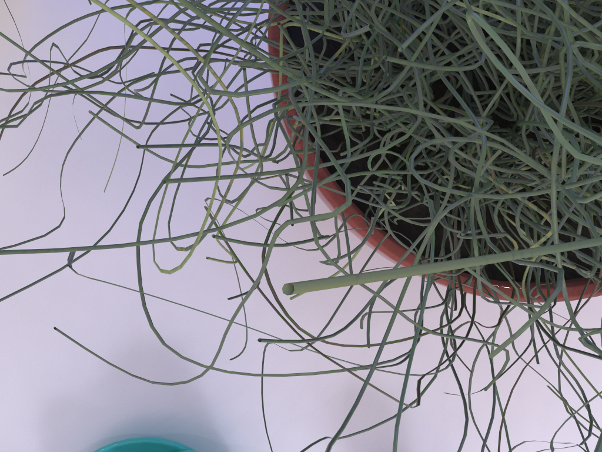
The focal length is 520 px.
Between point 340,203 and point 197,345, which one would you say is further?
point 197,345

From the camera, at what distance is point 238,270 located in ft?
1.09

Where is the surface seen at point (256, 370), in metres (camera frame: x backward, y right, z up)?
(-0.33, -0.03, -0.09)

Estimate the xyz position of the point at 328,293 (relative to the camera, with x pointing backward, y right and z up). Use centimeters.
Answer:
(-33, 2, -4)

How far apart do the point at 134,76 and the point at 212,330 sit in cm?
17

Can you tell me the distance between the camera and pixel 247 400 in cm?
33

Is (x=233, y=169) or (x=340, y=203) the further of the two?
(x=233, y=169)

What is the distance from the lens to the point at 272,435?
332 mm

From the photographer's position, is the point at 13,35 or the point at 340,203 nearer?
the point at 340,203

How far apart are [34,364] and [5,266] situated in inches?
2.5

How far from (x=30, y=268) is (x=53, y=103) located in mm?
106

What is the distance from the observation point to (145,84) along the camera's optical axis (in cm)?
33

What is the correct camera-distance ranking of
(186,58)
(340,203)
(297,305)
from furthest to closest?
(297,305) > (340,203) > (186,58)

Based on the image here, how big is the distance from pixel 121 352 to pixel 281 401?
107 mm

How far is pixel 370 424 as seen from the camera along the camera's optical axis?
0.33 meters

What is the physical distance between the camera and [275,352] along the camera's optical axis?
1.09 feet

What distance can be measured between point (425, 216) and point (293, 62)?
9 centimetres

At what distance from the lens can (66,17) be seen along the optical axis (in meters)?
0.33

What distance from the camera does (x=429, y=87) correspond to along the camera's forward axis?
0.20 meters

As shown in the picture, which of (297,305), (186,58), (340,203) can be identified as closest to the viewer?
(186,58)

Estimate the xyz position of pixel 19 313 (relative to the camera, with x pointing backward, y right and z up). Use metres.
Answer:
(-0.33, -0.18, -0.06)

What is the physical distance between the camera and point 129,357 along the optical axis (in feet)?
1.09

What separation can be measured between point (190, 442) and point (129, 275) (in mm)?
113
